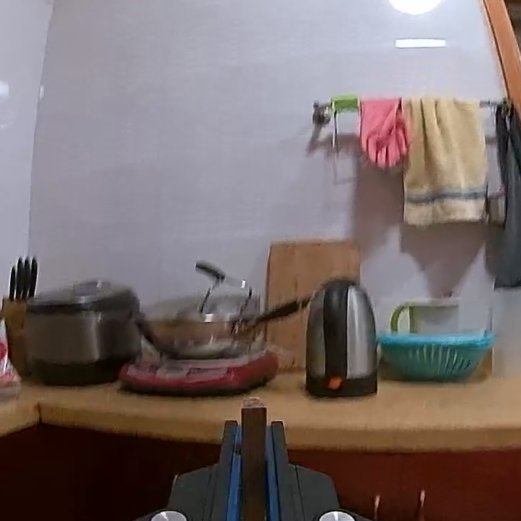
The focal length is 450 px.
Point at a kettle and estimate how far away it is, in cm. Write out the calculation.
Position in the image: (340, 320)
Opposite edges: (341, 279), (341, 396)
Size in pixels = 396 - 279 = 117 px
True size ≈ 22.1 cm
Distance = focal length × true size / size in pixels = 450 × 22.1 / 117 = 85.0 cm
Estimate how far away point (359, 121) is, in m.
1.124
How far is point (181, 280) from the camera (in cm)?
135.8
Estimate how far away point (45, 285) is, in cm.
150.9
